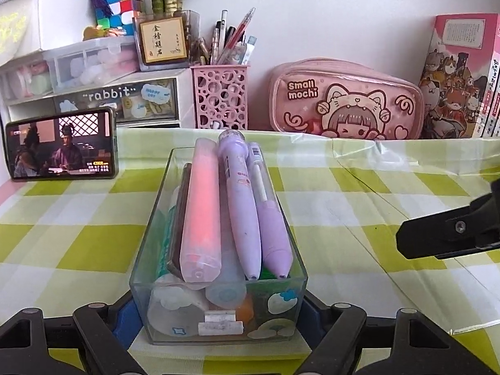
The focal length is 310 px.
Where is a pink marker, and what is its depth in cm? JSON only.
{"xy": [201, 236], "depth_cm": 12.2}
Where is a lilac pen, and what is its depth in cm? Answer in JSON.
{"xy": [233, 147], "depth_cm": 18.5}
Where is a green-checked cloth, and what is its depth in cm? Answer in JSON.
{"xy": [58, 247], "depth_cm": 21.0}
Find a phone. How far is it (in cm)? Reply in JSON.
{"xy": [67, 146], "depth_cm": 29.8}
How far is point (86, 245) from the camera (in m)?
0.213
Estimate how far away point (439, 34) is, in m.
0.313
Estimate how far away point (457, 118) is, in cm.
29.3
